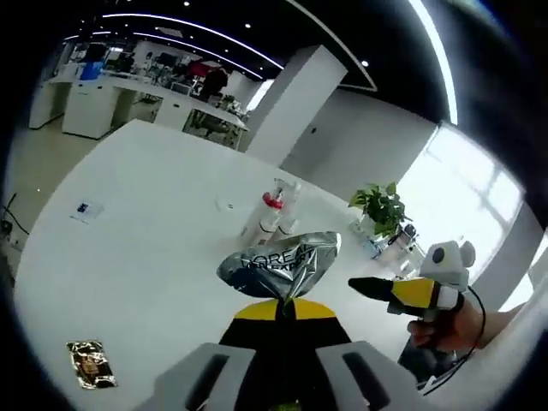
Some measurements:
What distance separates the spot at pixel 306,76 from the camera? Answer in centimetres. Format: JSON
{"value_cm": 193.8}
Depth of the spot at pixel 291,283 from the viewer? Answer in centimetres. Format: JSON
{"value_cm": 11.4}
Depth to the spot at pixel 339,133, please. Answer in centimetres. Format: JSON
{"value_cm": 261.9}
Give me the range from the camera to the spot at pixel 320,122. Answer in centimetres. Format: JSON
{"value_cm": 291.9}
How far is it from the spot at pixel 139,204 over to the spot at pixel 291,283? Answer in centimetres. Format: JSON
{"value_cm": 28.5}
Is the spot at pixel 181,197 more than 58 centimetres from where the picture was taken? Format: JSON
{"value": false}
